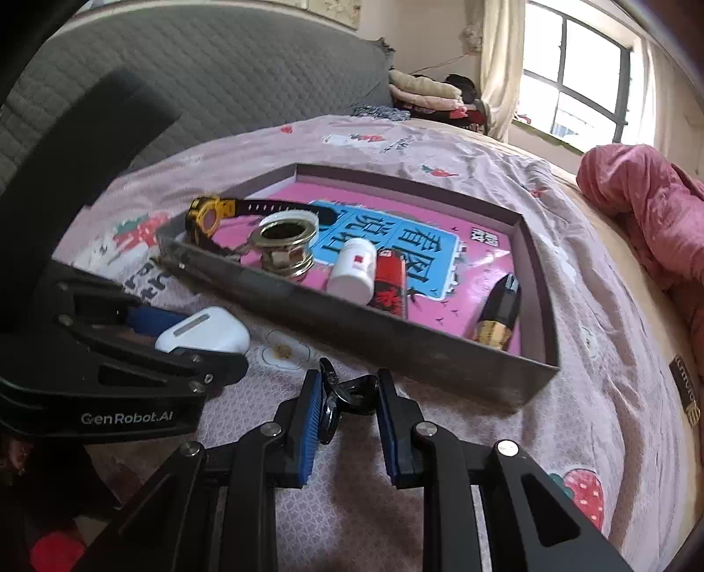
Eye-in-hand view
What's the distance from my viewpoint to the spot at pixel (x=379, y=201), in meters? 0.304
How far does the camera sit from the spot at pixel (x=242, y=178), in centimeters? 35.2
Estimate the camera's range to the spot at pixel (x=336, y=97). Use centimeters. 100.4
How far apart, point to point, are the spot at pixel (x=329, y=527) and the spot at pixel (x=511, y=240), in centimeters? 30.4
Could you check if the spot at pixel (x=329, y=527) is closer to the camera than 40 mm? No.
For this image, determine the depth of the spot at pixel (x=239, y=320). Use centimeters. 16.6
